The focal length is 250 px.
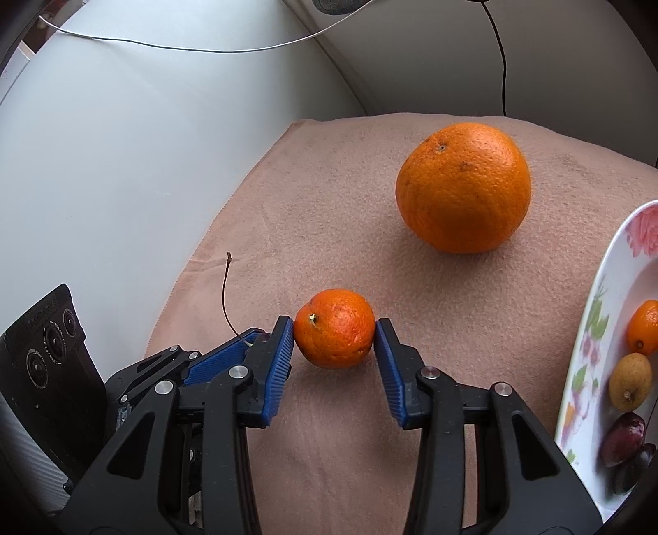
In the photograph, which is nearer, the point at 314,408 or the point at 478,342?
the point at 478,342

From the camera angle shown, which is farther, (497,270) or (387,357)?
(497,270)

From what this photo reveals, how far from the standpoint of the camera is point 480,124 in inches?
3.65

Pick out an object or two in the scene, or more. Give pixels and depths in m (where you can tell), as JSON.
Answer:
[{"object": "plate", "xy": [592, 329]}, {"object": "small mandarin", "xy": [335, 328], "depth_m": 0.106}]

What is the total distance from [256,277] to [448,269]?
0.506 ft

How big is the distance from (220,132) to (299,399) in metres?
0.298

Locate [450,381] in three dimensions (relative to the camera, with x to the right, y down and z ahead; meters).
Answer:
(0.040, 0.041, 0.071)

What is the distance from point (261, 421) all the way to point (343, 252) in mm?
127

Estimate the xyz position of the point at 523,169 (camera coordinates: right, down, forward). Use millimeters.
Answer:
(85, -40, 82)

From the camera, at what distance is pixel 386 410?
0.111 metres

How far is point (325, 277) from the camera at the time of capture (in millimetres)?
172

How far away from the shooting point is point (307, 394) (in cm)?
13.8

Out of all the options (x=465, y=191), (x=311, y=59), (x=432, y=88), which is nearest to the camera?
(x=465, y=191)

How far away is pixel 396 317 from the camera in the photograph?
5.25 inches

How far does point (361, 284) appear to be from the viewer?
15.5 centimetres

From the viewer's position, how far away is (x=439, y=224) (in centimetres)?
10.5

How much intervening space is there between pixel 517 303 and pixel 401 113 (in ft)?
0.664

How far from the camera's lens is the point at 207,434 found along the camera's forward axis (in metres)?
0.048
